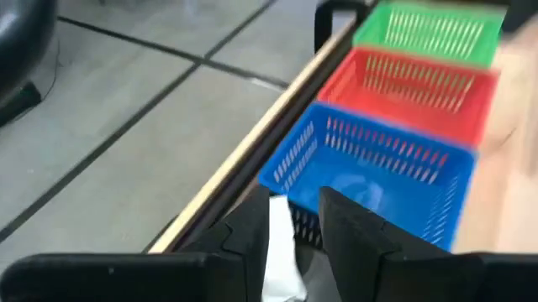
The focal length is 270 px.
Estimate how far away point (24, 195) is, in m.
1.542
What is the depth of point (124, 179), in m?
1.487
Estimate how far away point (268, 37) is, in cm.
213.0
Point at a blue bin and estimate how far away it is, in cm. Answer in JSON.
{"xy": [402, 172], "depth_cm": 28.1}
